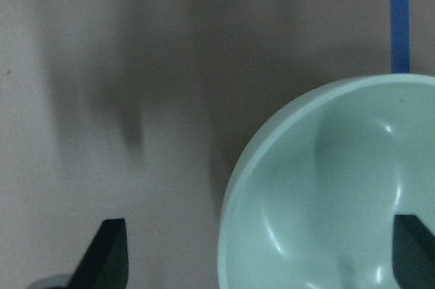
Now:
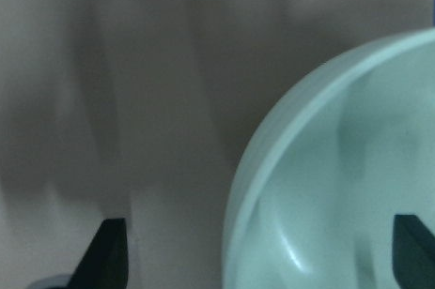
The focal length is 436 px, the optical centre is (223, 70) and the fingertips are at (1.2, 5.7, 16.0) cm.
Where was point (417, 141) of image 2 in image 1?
[380, 158]
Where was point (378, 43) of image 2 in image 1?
[346, 80]
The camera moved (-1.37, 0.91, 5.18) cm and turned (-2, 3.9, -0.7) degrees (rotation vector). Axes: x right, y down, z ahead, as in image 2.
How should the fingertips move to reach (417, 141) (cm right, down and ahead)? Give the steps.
In image 1: (380, 158)
Lens distortion: small
Without the rotation = (380, 158) rotated by (2, -3.9, 0.7) degrees = (345, 142)
Disparity in x = 345 - 417 = -72 px
Pixels from centre = 345 - 223 = 122 px
Depth = (focal length * move right - pixels from centre * move ahead) / disparity = (436 * (-1.37) - 122 * 5.18) / (-72) = (-597.32 - 631.96) / (-72) = -1229.28 / (-72) = 17.1 cm
Right of the camera = (x - centre x) * depth / focal length = (417 - 223) * 17.1 / 436 = 7.6 cm
Down from the camera = (y - centre y) * depth / focal length = (141 - 70) * 17.1 / 436 = 2.8 cm
From the fingertips = (right, down, depth) - fingertips = (7.6, 2.8, 17.1) - (1.2, 5.7, 16.0) = (6.4, -2.9, 1.1) cm
Would closing now pinch that exact spot? no
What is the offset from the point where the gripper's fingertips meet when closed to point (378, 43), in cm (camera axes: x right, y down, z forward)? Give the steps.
In image 1: (346, 80)
Lens distortion: small
Without the rotation = (346, 80) rotated by (2, -3.9, 0.7) degrees = (314, 66)
Disparity in x = 314 - 378 = -64 px
Pixels from centre = 314 - 223 = 91 px
Depth = (focal length * move right - pixels from centre * move ahead) / disparity = (436 * (-1.37) - 91 * 5.18) / (-64) = (-597.32 - 471.38) / (-64) = -1068.7 / (-64) = 16.7 cm
Right of the camera = (x - centre x) * depth / focal length = (378 - 223) * 16.7 / 436 = 5.9 cm
Down from the camera = (y - centre y) * depth / focal length = (43 - 70) * 16.7 / 436 = -1.0 cm
From the fingertips = (right, down, depth) - fingertips = (5.9, -1.0, 16.7) - (1.2, 5.7, 16.0) = (4.7, -6.7, 0.7) cm
Would closing now pinch that exact spot? no
